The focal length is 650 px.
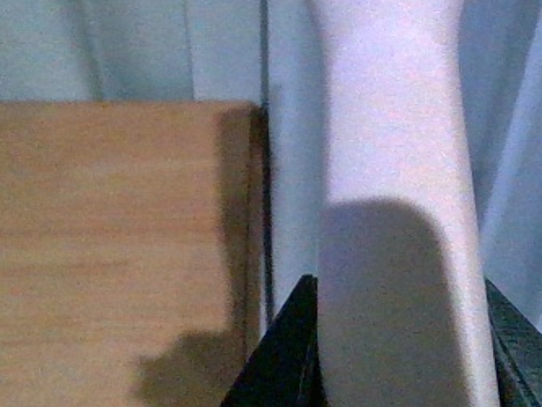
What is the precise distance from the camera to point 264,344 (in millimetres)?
82

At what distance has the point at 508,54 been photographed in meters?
0.600

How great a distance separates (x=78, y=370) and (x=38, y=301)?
7.0 cm

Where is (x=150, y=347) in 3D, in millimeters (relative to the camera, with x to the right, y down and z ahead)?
(-79, 95, 448)

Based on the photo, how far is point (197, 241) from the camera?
518mm

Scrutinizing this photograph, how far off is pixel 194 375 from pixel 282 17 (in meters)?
0.314

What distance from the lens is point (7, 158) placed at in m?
0.597

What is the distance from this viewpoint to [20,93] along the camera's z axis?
670 mm

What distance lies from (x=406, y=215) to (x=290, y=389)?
0.026 meters

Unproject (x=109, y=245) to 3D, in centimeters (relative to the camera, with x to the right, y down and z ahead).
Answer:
(-12.3, 3.1, 51.8)

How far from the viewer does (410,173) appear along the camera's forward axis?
8.5 cm

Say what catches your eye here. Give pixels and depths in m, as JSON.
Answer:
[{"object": "brush", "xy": [378, 4], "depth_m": 0.098}]

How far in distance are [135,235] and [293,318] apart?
1.480ft

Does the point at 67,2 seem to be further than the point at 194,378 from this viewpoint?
Yes

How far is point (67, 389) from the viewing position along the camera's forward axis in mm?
427

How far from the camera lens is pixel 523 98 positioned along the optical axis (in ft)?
1.977

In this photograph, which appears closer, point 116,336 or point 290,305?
point 290,305

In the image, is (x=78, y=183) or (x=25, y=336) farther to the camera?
(x=78, y=183)
